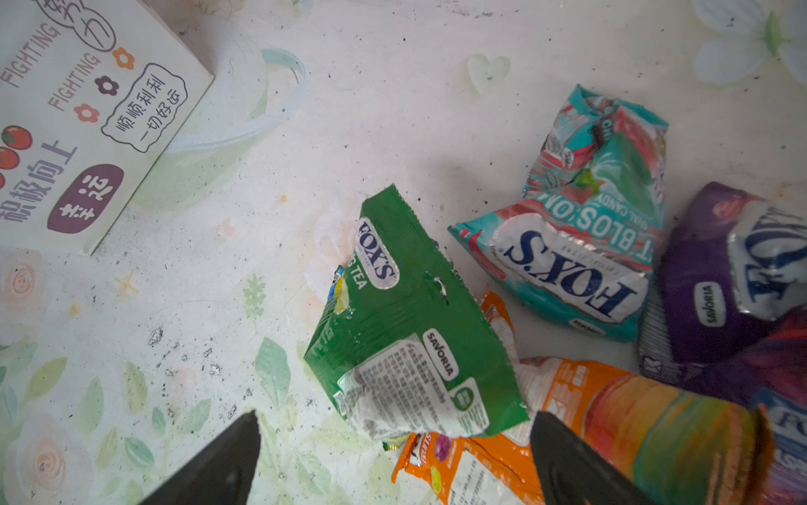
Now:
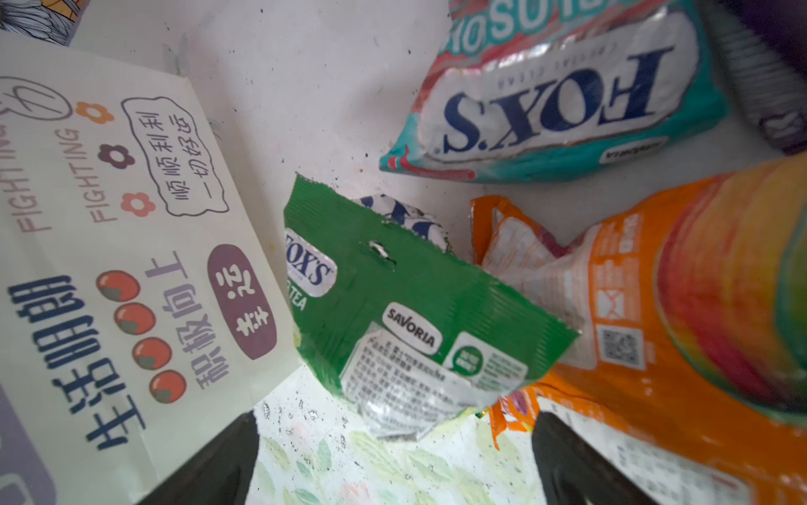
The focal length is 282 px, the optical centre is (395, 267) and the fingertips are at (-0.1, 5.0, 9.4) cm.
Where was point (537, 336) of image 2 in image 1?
[507, 406]
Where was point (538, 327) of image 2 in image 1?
[511, 401]
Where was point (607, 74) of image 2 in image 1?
[605, 282]
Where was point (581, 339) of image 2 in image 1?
[526, 423]
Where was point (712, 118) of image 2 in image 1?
[627, 338]
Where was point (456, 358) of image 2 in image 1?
[459, 393]
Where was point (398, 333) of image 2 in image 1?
[430, 352]
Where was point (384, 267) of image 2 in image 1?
[438, 301]
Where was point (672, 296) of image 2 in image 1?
[592, 423]
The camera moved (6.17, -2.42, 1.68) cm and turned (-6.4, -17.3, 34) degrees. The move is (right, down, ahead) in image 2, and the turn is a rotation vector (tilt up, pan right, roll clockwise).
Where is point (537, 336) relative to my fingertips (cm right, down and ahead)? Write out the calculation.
Same point in image 1: (507, 406)
Lens distortion: small
Corrected for the turn = (507, 406) rotated by (6.4, 17.3, -34) degrees = (678, 269)
Shift in x = 678 - 537 = 141 px
Pixels from centre = 678 - 395 = 283 px
Depth = (focal length * move right - pixels from centre * move ahead) / shift = (282 * 6.17 - 283 * 1.68) / 141 = (1739.94 - 475.44) / 141 = 1264.5 / 141 = 9.0 cm
Right of the camera ≈ 4.5 cm
Down from the camera ≈ 2.0 cm
From the fingertips = (right, down, depth) - fingertips = (4.5, 2.0, 9.0) - (-0.1, 5.0, 9.4) = (4.6, -3.0, -0.4) cm
Between the fingers? no
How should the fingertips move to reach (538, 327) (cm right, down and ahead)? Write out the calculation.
Same point in image 1: (511, 401)
Lens distortion: small
Corrected for the turn = (511, 401) rotated by (6.4, 17.3, -34) degrees = (680, 261)
Shift in x = 680 - 538 = 142 px
Pixels from centre = 680 - 395 = 285 px
Depth = (focal length * move right - pixels from centre * move ahead) / shift = (282 * 6.17 - 285 * 1.68) / 142 = (1739.94 - 478.8) / 142 = 1261.14 / 142 = 8.9 cm
Right of the camera = (x - centre x) * depth / focal length = (538 - 395) * 8.9 / 282 = 4.5 cm
Down from the camera = (y - centre y) * depth / focal length = (327 - 267) * 8.9 / 282 = 1.9 cm
From the fingertips = (right, down, depth) - fingertips = (4.5, 1.9, 8.9) - (-0.1, 5.0, 9.4) = (4.6, -3.1, -0.5) cm
Between the fingers? no
